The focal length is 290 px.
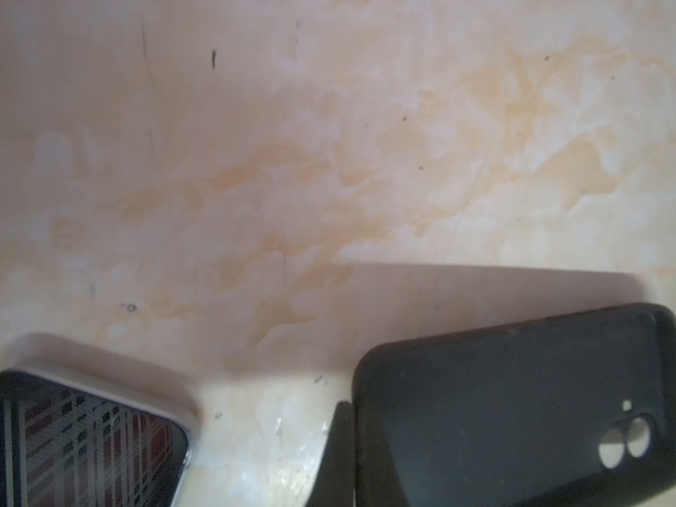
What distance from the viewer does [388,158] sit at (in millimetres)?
122

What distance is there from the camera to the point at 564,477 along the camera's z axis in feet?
0.412

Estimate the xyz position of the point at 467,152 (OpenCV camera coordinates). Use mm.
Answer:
(57, -41, 125)

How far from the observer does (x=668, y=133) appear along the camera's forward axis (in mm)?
131

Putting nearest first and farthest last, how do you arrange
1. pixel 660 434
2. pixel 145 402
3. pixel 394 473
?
pixel 394 473
pixel 145 402
pixel 660 434

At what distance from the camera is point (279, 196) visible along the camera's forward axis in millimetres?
120

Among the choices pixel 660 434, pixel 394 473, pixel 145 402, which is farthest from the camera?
pixel 660 434

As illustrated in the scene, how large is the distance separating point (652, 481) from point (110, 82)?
0.919ft

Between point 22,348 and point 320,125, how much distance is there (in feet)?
0.447

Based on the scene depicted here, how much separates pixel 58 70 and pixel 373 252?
5.25 inches

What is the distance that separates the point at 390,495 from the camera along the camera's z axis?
6.0 centimetres

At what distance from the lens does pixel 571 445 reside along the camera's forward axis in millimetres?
125

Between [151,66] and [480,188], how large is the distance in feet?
0.458

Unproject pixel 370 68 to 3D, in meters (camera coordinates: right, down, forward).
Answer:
(0.014, -0.072, 0.121)

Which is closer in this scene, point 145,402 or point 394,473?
point 394,473

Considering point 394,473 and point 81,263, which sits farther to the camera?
point 81,263

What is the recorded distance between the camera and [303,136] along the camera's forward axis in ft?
0.394

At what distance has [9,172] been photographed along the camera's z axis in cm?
11.4

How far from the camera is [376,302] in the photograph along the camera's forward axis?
12.3cm

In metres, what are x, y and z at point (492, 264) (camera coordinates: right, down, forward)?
(0.069, 0.005, 0.126)

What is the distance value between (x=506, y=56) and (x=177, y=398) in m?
0.192

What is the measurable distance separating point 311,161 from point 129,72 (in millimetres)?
74
